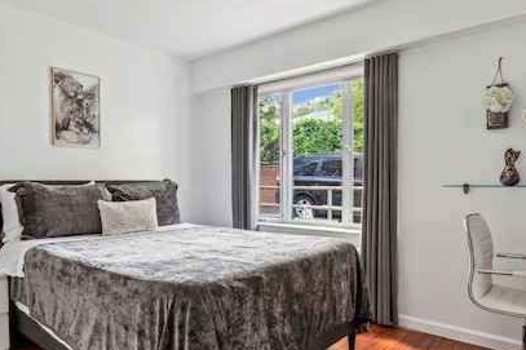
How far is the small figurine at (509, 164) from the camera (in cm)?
258.2
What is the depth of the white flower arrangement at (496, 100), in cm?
258.4
